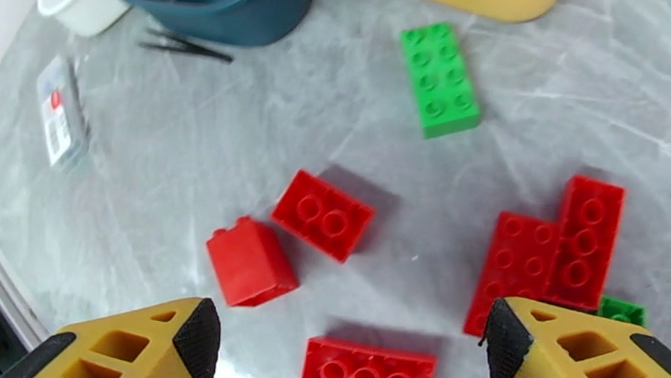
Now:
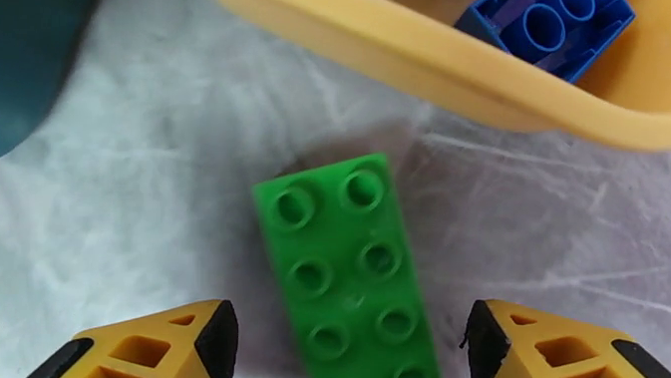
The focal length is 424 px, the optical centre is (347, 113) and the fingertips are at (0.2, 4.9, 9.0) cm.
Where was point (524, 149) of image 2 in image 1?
[518, 35]
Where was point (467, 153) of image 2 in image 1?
[489, 36]
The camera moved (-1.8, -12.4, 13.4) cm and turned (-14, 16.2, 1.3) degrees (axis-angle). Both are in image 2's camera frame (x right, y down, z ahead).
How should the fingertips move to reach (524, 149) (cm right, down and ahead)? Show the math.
In image 1: (518, 35)
Lens distortion: small
Without the rotation = (518, 35) rotated by (14, -16.2, -1.3) degrees = (394, -73)
Disparity in y = -73 - 149 = -222 px
Pixels from centre = -73 - 113 = -186 px
Depth = (focal length × move down - pixels from centre × move ahead) / disparity = (424 × (-12.4) - (-186) × 13.4) / (-222) = (-5257.6 - (-2492.4)) / (-222) = -2765.2 / (-222) = 12.5 cm
Right of the camera ≈ 5.6 cm
Down from the camera ≈ 1.1 cm
From the fingertips = (right, down, depth) - fingertips = (5.6, 1.1, 12.5) - (0.2, 4.9, 9.0) = (5.4, -3.8, 3.5) cm
Between the fingers? no
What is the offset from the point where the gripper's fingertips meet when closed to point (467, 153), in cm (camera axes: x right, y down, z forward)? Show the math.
In image 1: (489, 36)
Lens distortion: small
Without the rotation = (489, 36) rotated by (14, -16.2, -1.3) degrees = (366, -74)
Disparity in y = -74 - 153 = -227 px
Pixels from centre = -74 - 113 = -187 px
Depth = (focal length × move down - pixels from centre × move ahead) / disparity = (424 × (-12.4) - (-187) × 13.4) / (-227) = (-5257.6 - (-2505.8)) / (-227) = -2751.8 / (-227) = 12.1 cm
Right of the camera = (x - centre x) × depth / focal length = (467 - 347) × 12.1 / 424 = 3.4 cm
Down from the camera = (y - centre y) × depth / focal length = (153 - 113) × 12.1 / 424 = 1.1 cm
From the fingertips = (right, down, depth) - fingertips = (3.4, 1.1, 12.1) - (0.2, 4.9, 9.0) = (3.2, -3.8, 3.1) cm
Between the fingers? no
